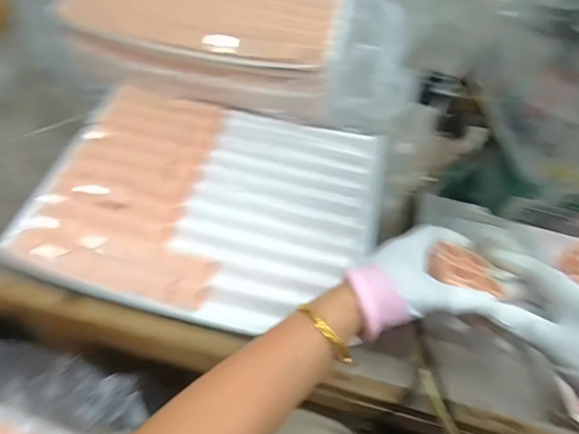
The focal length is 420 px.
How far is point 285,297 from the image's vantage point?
1.483 feet

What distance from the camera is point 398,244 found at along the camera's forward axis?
1.238 ft

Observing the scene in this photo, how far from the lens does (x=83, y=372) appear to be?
559 mm

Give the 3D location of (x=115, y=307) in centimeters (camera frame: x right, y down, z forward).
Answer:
(-17.8, 9.3, 41.9)

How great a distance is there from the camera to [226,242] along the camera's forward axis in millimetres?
485

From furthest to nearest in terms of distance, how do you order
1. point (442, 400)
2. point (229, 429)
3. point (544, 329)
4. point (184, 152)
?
point (184, 152)
point (442, 400)
point (544, 329)
point (229, 429)

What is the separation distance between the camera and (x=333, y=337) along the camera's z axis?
0.33 m

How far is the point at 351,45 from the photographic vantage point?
2.059 feet

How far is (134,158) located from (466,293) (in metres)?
0.40

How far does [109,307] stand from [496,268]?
0.37 metres

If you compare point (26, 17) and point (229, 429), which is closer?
point (229, 429)

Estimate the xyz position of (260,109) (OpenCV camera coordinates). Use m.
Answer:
(-0.043, -0.156, 0.606)

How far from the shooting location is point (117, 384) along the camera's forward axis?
0.55m

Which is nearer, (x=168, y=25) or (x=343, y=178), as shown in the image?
(x=343, y=178)

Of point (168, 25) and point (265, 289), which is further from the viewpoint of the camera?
point (168, 25)

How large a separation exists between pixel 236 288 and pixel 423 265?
0.19m

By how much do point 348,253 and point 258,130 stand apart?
222mm

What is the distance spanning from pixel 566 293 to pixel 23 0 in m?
0.75

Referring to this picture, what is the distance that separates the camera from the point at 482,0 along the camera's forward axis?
29.95 inches

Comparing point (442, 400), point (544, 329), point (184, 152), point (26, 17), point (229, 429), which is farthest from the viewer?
point (26, 17)

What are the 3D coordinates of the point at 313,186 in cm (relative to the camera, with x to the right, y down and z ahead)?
(3.0, -4.0, 54.4)

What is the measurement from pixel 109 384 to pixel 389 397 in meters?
0.37

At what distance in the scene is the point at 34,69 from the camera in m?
0.61
